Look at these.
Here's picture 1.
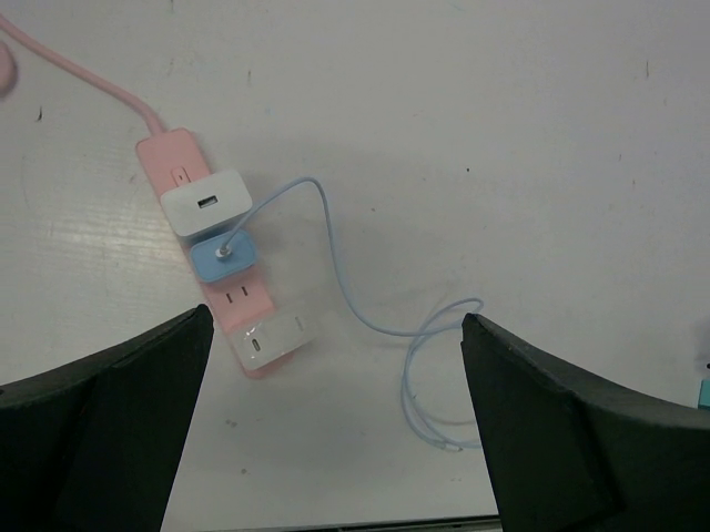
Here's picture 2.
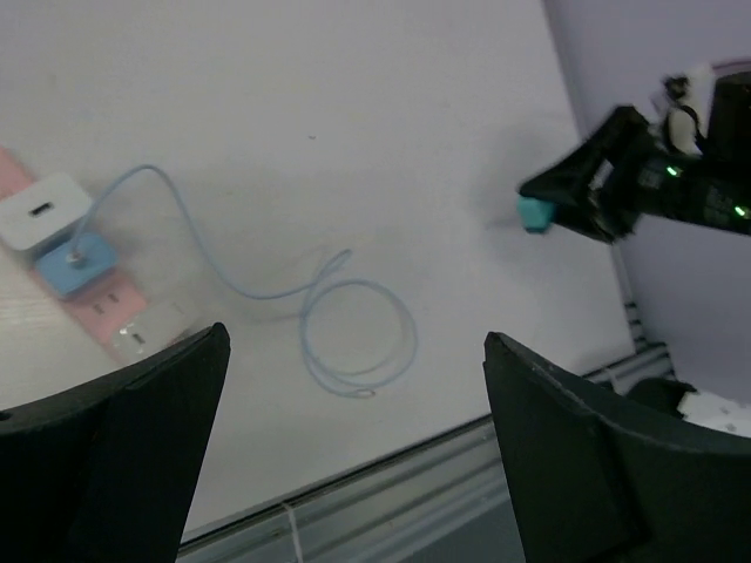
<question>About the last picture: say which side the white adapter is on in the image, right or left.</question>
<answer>left</answer>
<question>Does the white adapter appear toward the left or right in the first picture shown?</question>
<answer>left</answer>
